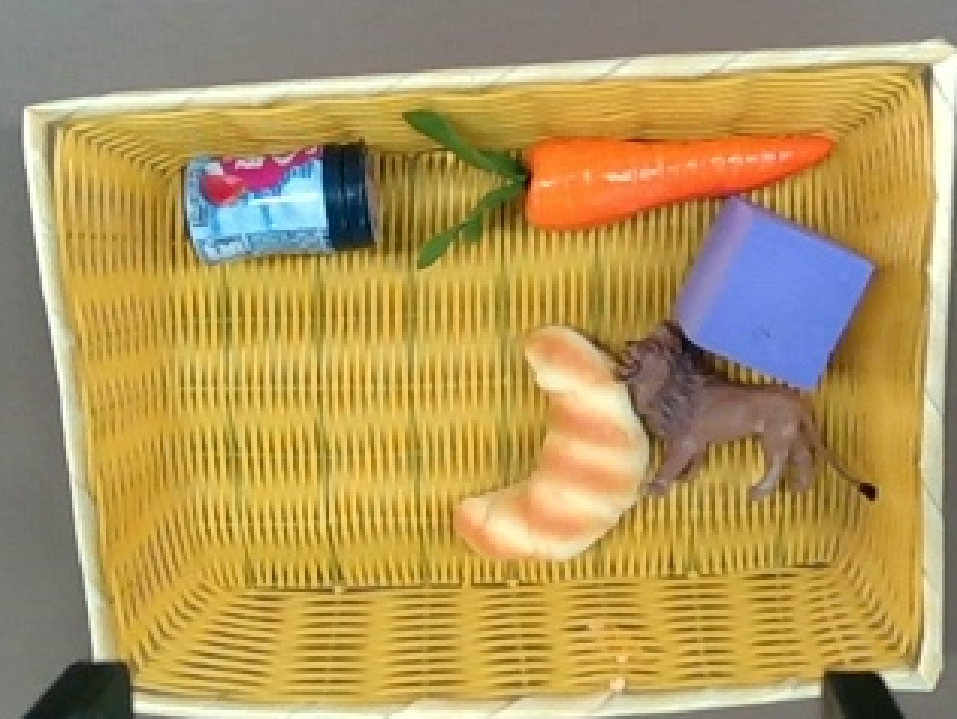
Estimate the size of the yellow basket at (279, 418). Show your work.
Actual size ≈ 37.9 cm
Edges: (65, 423), (944, 365)
Apparent size = √((944 - 65)² + (423 - 365)²) = 881 px
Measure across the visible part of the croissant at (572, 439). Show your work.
Actual size ≈ 10.4 cm
Edges: (524, 557), (607, 356)
Apparent size = √((607 - 524)² + (557 - 356)²) = 217 px
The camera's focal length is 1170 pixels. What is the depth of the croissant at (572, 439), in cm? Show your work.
Distance = focal length · actual size / apparent size = 1170 · 10.4 / 217 = 56.1 cm
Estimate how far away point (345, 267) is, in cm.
55.4
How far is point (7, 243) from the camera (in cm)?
55.9
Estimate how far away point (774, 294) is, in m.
0.49
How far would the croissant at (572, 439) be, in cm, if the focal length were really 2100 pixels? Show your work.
Distance = focal length · actual size / apparent size = 2100 · 10.4 / 217 = 100.6 cm
